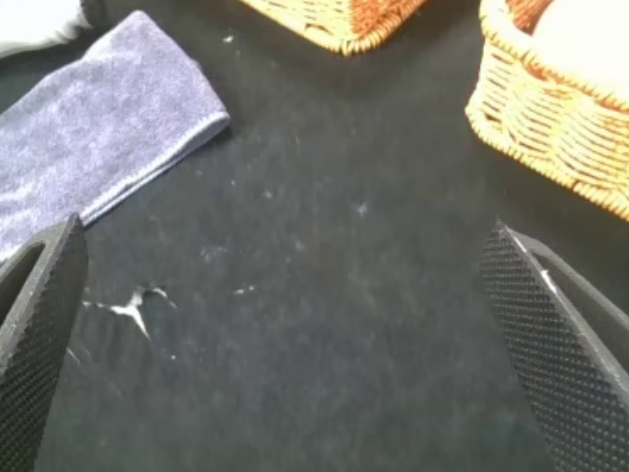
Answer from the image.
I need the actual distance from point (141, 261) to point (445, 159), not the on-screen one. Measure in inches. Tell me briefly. Best guess: 6.7 in.
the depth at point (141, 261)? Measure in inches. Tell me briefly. Roughly 11.7 in from the viewpoint.
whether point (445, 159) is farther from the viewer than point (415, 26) No.
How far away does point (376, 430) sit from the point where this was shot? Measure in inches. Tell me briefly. 9.4 in.
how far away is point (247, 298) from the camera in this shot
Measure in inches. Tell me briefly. That's 10.9 in.
